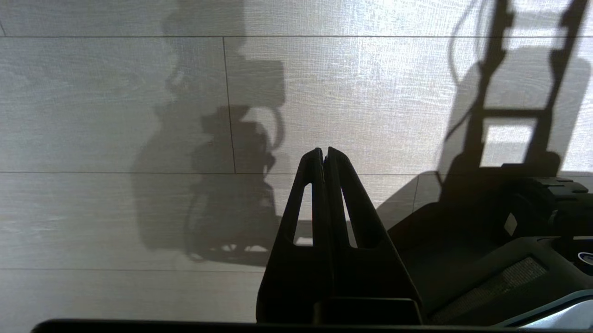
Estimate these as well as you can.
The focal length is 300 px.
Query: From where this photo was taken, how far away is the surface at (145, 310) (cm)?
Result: I'd estimate 58.4 cm.
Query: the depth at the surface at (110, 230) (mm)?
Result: Approximately 511 mm.
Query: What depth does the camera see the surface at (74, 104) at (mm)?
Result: Somewhere near 425 mm.
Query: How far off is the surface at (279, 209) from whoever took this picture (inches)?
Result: About 19.0 in from the camera.
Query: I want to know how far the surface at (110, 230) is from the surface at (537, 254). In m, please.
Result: 0.587 m or so.
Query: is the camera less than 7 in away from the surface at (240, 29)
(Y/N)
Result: N.
